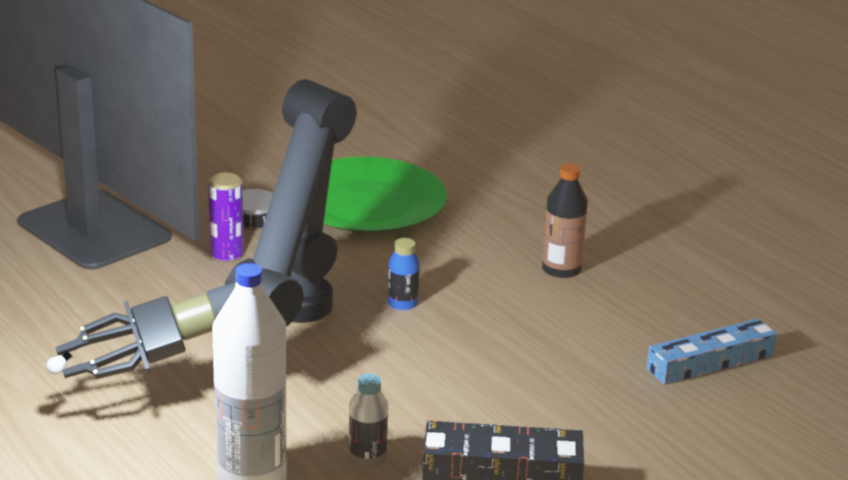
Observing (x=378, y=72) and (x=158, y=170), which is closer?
(x=158, y=170)

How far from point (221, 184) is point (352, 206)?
0.301 m

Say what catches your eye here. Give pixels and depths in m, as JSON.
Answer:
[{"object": "monitor", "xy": [104, 120], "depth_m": 2.580}, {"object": "box", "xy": [501, 452], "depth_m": 2.118}]

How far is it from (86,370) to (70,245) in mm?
498

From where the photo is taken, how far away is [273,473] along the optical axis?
2114 mm

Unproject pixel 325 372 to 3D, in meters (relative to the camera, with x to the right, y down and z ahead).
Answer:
(-0.139, 0.187, 2.384)

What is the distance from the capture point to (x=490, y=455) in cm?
211.1

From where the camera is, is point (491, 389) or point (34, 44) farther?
point (34, 44)

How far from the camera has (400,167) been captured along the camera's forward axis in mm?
2925

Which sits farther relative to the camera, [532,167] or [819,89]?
[819,89]

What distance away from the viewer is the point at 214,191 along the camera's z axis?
8.489 feet

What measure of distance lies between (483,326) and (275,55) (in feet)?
3.531

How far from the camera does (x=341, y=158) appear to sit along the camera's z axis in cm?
293.8

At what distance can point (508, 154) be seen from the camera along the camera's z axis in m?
3.021

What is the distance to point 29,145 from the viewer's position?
2.983 m

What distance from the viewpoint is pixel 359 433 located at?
2168 mm

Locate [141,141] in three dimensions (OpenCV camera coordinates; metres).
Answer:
(-0.422, -0.147, 2.520)

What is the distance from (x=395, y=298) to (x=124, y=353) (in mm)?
481
